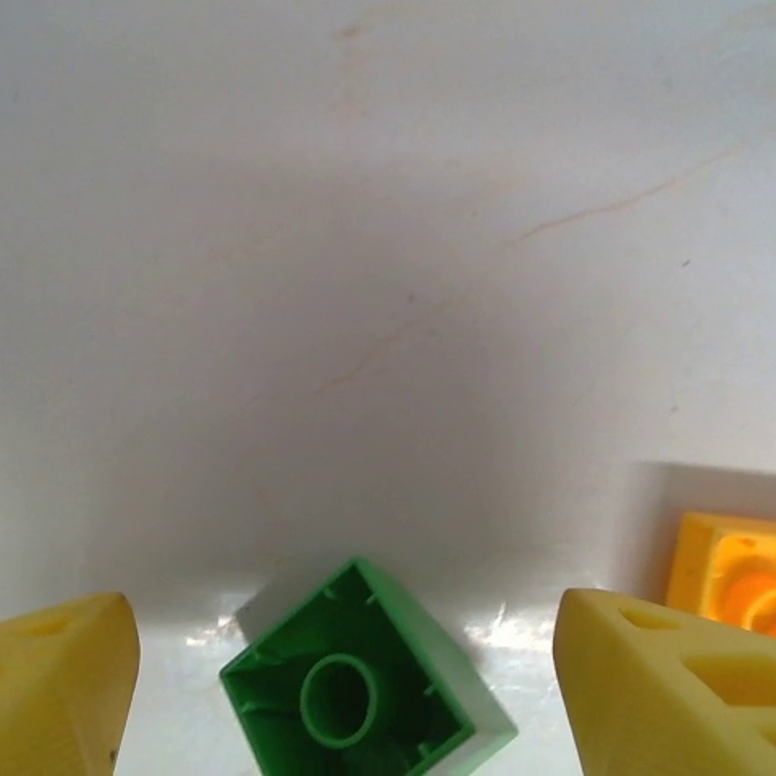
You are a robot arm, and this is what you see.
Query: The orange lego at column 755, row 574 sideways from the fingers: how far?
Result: right by 7 cm
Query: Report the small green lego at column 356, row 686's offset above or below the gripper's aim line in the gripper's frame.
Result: down by 2 cm
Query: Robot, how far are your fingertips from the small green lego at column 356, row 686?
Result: 2 cm
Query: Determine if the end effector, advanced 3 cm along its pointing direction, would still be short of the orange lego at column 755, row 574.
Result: no
